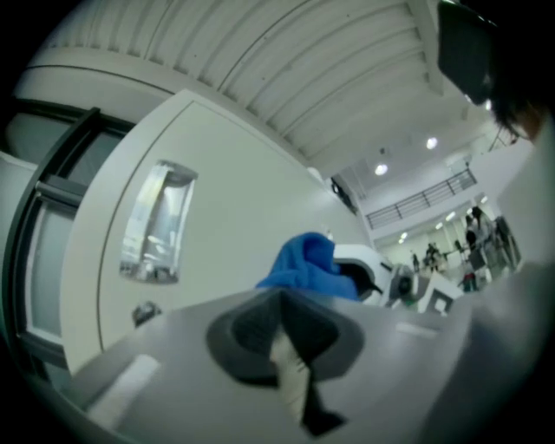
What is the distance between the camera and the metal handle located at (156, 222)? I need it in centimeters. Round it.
about 8 cm
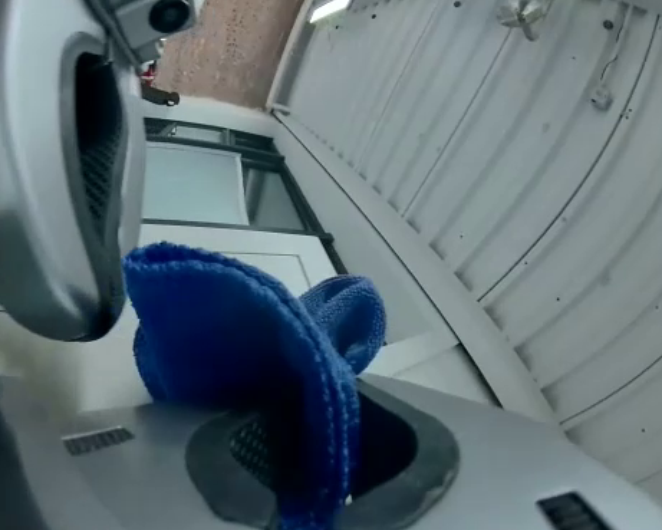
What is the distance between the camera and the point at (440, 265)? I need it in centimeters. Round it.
about 115 cm
